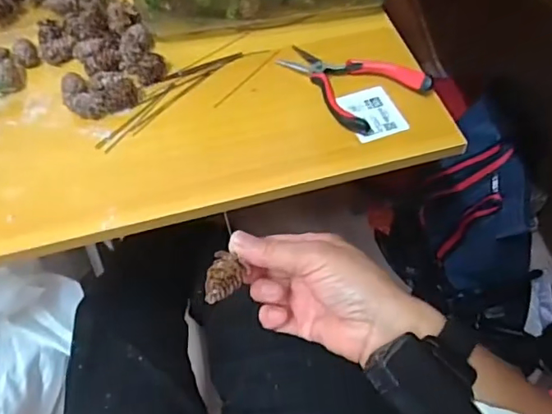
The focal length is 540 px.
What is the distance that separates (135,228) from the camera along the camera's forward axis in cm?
44.5

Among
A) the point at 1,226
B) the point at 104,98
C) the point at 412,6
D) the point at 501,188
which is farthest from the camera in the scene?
the point at 412,6

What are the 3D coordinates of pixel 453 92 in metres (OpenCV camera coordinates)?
(0.383, -0.247, 1.158)

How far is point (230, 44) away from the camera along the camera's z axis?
1.812 ft

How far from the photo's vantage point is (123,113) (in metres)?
0.50

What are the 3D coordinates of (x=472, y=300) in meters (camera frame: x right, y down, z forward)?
(0.329, 0.156, 0.900)

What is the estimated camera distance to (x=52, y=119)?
0.50 meters

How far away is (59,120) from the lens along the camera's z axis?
0.50 m

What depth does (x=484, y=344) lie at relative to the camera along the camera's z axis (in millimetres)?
886

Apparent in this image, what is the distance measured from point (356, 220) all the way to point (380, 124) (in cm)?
55.5

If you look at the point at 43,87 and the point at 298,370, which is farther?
the point at 43,87

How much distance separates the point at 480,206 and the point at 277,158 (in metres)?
0.44

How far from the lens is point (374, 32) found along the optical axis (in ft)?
1.82

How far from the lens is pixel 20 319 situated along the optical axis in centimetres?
69.9

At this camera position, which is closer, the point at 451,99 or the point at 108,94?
the point at 108,94

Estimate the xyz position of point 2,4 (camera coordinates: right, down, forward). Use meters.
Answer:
(-0.287, -0.213, 0.565)

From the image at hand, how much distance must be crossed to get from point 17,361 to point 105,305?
0.27m

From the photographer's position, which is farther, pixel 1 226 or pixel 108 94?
pixel 108 94

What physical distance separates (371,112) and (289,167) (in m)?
0.10

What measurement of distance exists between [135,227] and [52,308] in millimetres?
360

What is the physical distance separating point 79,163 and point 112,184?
4.0 cm

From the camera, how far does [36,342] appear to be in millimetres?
704

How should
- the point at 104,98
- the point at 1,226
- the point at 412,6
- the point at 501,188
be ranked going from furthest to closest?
1. the point at 412,6
2. the point at 501,188
3. the point at 104,98
4. the point at 1,226
